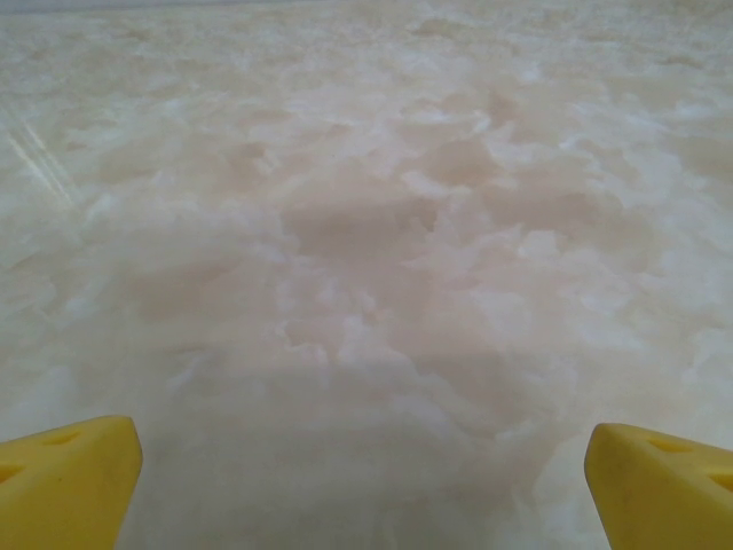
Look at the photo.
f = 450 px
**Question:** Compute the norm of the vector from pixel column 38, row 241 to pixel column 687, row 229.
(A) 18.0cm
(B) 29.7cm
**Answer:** B

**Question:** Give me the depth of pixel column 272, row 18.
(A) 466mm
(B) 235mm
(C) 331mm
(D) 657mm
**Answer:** C

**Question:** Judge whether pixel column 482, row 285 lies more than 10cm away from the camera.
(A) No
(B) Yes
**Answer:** B

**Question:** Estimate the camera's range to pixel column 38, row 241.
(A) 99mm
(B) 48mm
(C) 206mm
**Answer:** C

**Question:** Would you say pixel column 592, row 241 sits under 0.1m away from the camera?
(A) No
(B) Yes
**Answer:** A

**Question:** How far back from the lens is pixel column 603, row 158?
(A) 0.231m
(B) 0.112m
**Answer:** A

